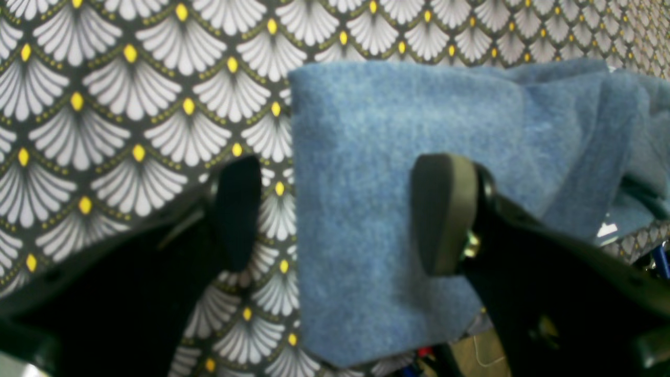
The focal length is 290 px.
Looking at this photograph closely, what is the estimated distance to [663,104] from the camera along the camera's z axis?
250 mm

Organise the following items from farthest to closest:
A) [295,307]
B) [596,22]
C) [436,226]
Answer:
[596,22] → [295,307] → [436,226]

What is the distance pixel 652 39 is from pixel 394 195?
1.324 feet

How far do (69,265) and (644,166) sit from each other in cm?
36.0

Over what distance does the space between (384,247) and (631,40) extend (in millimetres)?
360

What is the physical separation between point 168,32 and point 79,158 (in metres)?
0.062

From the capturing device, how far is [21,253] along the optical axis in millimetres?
103

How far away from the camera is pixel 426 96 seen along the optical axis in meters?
0.119

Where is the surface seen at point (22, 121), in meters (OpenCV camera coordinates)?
(-0.118, -0.026, 0.103)

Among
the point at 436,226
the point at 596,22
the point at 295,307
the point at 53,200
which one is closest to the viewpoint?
the point at 436,226

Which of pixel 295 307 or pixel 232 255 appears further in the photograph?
pixel 295 307

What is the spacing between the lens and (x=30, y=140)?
104 mm

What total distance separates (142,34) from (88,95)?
3.2cm

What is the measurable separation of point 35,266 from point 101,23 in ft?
0.319

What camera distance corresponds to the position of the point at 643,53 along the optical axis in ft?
0.932

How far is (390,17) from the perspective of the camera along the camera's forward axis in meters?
0.160

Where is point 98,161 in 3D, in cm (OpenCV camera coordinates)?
(-9.6, -1.2, 11.2)

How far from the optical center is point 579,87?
0.149m

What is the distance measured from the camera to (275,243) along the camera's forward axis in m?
0.137

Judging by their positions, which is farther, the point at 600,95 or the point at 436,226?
the point at 600,95

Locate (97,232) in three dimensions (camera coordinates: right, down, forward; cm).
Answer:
(-9.7, 1.6, 11.2)

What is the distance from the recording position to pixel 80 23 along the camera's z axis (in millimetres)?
108
